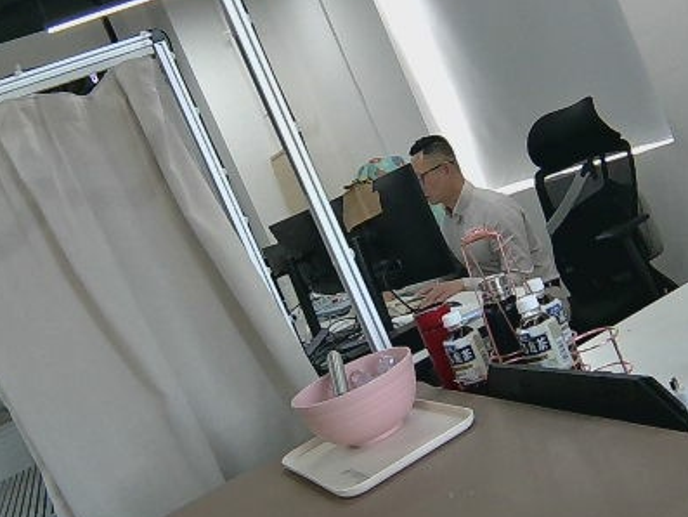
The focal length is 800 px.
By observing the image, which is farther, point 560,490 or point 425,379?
point 425,379

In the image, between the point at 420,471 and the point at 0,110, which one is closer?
the point at 420,471

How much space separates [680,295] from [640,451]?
800mm

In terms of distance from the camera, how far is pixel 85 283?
5.563 feet

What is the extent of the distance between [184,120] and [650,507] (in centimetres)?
140.4

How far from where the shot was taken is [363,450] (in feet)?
3.695

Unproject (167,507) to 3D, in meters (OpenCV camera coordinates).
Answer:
(-0.365, 0.516, 1.679)

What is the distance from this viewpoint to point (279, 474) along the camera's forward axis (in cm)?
123.5

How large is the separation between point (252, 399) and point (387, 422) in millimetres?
719

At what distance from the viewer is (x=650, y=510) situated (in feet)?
2.183

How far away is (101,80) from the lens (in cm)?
178.2

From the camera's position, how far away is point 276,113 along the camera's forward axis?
51.71 inches

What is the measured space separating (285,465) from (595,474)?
1.811 ft

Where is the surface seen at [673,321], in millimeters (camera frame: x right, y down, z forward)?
(570, 110, 1365)

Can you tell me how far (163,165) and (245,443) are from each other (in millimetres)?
627

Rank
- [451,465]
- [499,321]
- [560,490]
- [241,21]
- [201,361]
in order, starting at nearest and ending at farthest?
[560,490]
[451,465]
[499,321]
[241,21]
[201,361]

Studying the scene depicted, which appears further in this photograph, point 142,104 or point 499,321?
point 142,104

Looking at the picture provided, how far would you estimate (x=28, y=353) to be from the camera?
5.439ft

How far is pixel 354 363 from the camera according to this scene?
1.259 meters

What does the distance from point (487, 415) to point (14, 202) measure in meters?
1.140

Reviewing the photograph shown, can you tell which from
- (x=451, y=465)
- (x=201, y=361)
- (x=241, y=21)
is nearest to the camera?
(x=451, y=465)

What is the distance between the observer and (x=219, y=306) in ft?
5.833

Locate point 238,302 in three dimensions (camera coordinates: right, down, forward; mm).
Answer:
(-229, 96, 1757)
